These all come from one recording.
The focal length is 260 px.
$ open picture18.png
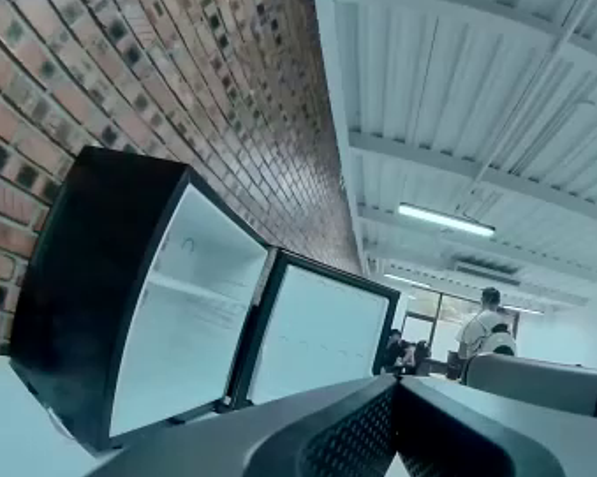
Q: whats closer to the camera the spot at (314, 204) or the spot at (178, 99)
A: The spot at (178, 99) is closest.
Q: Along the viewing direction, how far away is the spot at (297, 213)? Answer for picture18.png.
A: It's roughly 1.87 meters from the lens.
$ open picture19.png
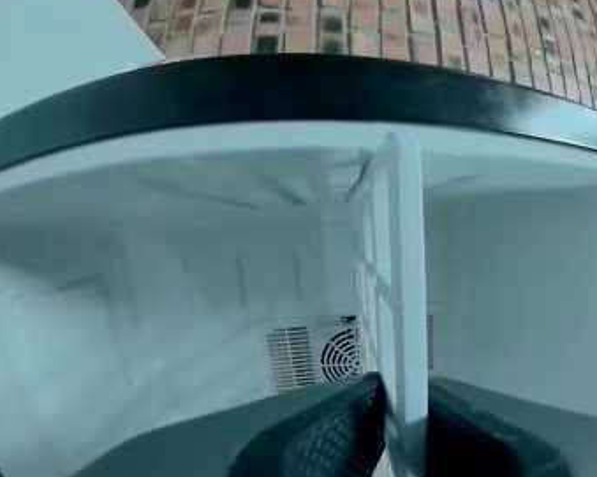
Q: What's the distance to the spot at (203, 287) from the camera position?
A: Estimated at 0.27 meters.
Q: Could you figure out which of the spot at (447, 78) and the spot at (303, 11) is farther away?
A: The spot at (303, 11) lies farther out.
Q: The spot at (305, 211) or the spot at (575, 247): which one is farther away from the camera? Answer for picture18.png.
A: The spot at (575, 247).
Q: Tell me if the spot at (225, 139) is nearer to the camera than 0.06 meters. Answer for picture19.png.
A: no
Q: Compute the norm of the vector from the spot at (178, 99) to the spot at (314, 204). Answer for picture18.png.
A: Straight line: 1.47 meters.
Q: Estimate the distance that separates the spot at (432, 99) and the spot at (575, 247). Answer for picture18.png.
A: roughly 3.02 meters
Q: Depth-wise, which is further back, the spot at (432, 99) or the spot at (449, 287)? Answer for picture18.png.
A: I think the spot at (449, 287).
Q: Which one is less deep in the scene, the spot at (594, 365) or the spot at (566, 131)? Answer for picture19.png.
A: The spot at (566, 131) sits closer.
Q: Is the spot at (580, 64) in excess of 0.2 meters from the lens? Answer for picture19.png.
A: yes
